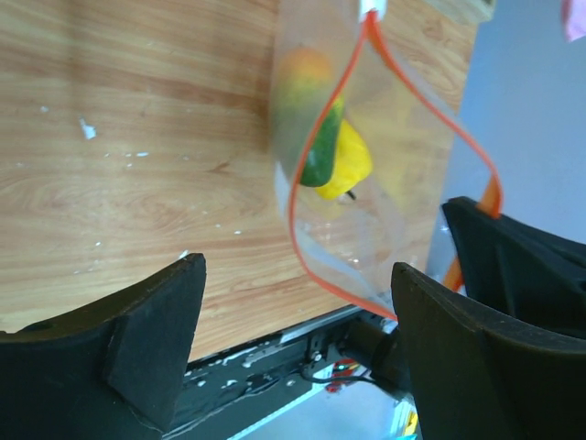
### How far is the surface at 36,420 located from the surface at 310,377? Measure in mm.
508mm

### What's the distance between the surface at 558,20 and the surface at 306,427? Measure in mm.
794mm

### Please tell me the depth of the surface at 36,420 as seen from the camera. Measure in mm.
61mm

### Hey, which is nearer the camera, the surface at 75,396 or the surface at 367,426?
The surface at 75,396

